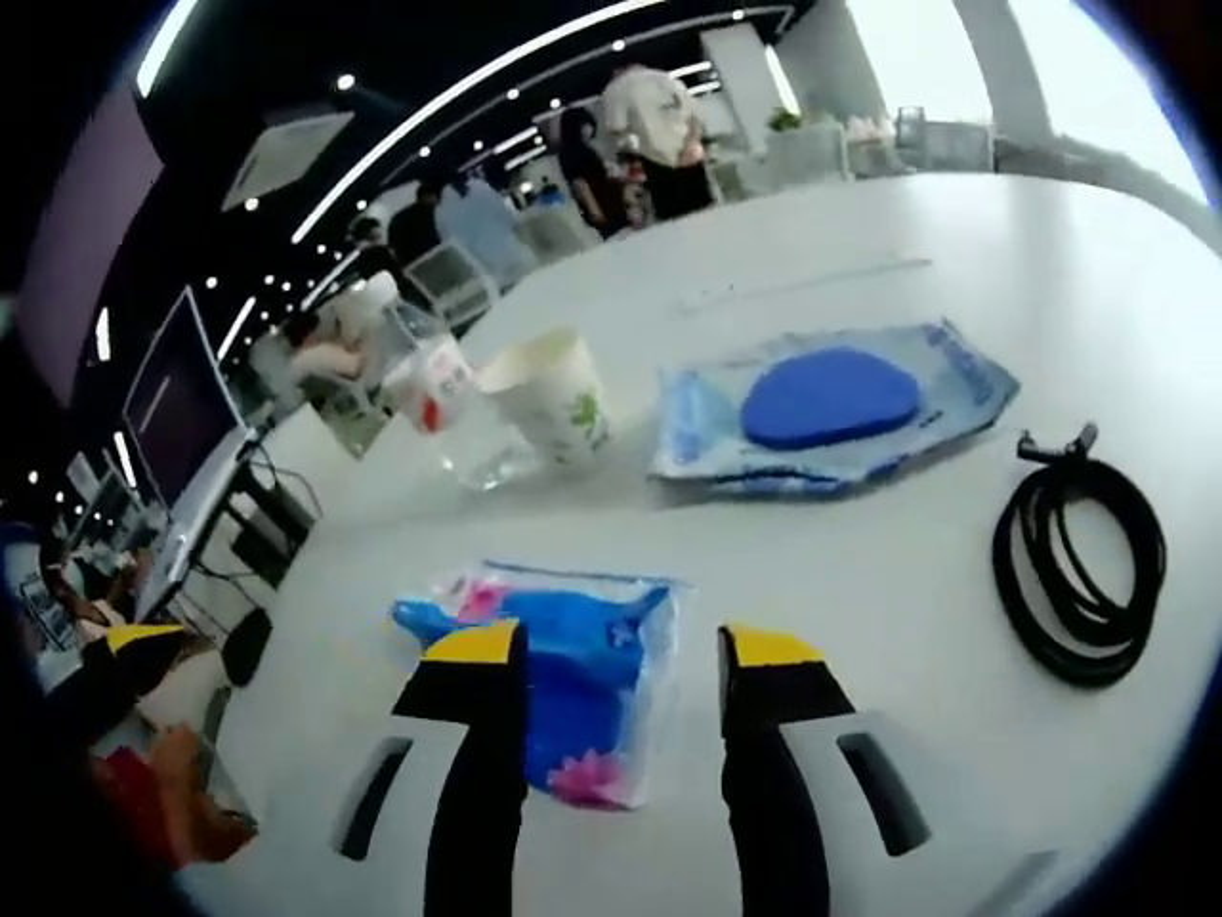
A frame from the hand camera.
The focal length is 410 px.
Question: In the photo, is the paper cup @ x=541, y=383 right or left of the blue disc?
Answer: left

Question: Check this for me: is the paper cup narrower than 24 millimetres?
Answer: No

